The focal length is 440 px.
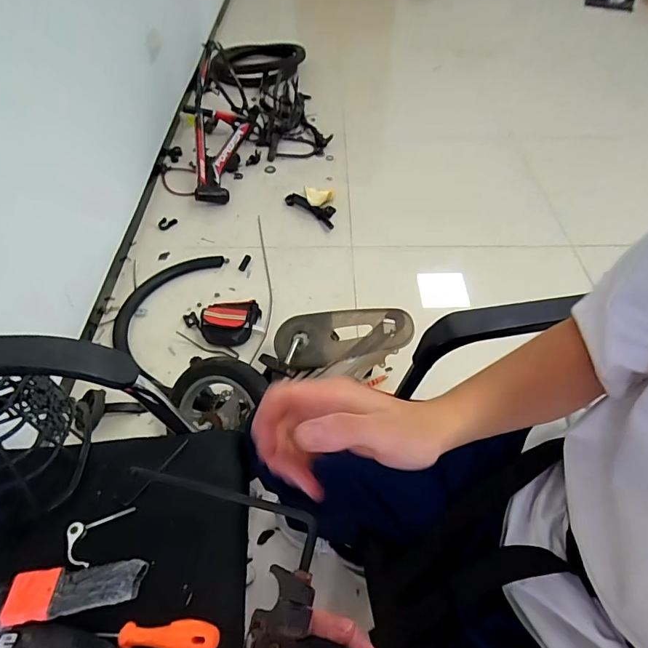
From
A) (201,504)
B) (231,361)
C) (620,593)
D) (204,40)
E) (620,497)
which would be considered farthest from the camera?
(204,40)

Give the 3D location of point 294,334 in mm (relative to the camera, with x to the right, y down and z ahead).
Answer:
(-71, 26, 1081)

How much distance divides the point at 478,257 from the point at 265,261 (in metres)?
0.796

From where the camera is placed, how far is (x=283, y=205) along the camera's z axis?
1617 millimetres

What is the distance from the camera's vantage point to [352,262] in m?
1.540

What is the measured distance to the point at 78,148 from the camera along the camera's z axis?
64.87 inches

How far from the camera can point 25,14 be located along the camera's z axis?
1.423 meters

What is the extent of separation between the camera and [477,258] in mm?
1641

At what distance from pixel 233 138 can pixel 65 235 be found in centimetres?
72.0

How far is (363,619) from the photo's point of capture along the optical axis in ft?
2.910

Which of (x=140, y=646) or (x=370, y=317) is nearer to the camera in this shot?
(x=140, y=646)

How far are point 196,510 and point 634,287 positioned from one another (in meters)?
0.535

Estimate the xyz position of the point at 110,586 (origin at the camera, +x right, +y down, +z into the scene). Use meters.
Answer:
(-0.239, 0.294, 0.486)

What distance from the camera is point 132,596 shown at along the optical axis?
481mm

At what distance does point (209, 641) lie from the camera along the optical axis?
44.4cm

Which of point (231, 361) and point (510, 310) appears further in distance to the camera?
point (231, 361)

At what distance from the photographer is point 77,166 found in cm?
163.8

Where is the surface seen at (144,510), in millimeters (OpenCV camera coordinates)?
(-227, 236, 551)

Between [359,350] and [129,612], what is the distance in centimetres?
67.3

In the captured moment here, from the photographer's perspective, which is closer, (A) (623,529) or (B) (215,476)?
(A) (623,529)

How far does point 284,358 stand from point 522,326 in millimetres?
647

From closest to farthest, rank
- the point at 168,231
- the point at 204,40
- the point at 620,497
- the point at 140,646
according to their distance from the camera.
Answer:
the point at 620,497, the point at 140,646, the point at 168,231, the point at 204,40

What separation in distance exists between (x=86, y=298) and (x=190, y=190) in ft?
1.808
